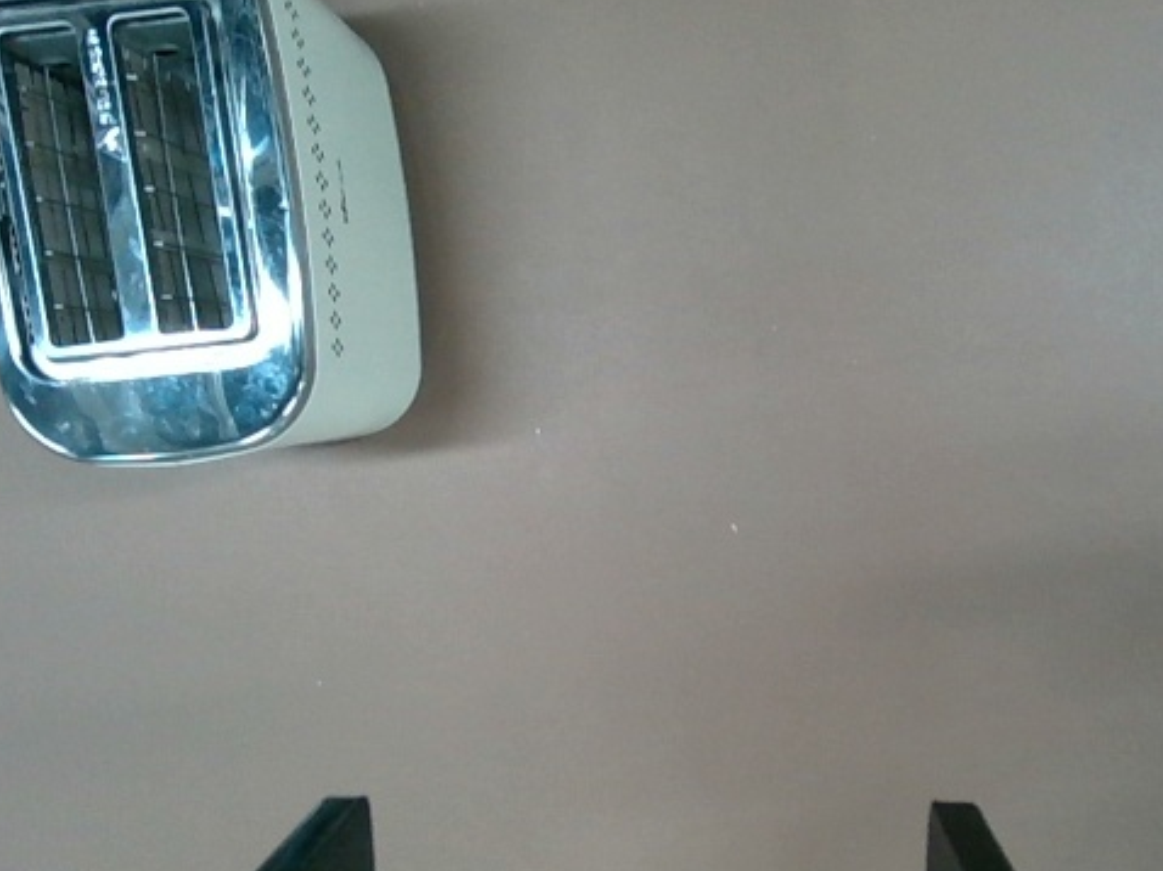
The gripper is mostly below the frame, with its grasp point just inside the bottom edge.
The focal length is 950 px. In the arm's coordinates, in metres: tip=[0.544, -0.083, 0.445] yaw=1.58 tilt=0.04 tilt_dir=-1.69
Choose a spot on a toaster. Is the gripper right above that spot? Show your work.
Toaster: pixel (154, 176)
Spot straight below the gripper: (718, 540)
Offset right in the image ≈ -0.259 m
Offset up in the image ≈ 0.198 m
Image right, in the arm's axes = (cos(yaw), sin(yaw)) = (cos(1.58), sin(1.58)) = (-0.009, 1.000)
Image up, in the arm's axes = (-sin(yaw), cos(yaw)) = (-1.000, -0.009)
Move = offset right × image right + offset up × image up = -0.259 × (-0.009, 1.000) + 0.198 × (-1.000, -0.009) = (-0.196, -0.261) m
Target = tip + move = (0.544, -0.083) + (-0.196, -0.261) = (0.348, -0.344) m
Distance to move = √((-0.196)² + (-0.261)²) = 0.326 m
Lined up (within 0.02 m)? 0.326 ≥ 0.02, so no
